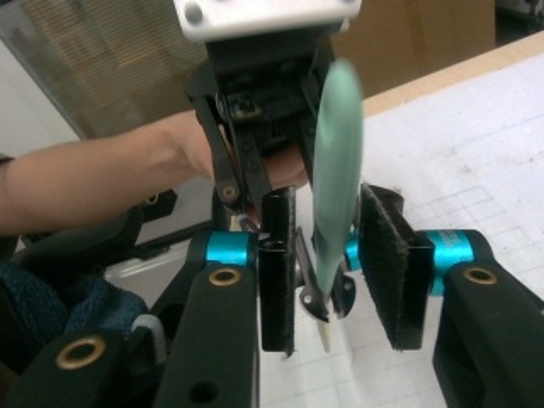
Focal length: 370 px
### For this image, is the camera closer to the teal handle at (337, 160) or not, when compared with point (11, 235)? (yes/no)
Yes

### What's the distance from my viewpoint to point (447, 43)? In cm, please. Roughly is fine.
Roughly 169 cm

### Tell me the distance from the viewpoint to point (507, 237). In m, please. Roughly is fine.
Roughly 0.27 m

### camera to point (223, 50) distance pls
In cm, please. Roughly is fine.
Roughly 15 cm

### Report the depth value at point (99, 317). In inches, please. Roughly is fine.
Roughly 15 in

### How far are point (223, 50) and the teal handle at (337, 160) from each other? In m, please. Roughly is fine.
Roughly 0.09 m

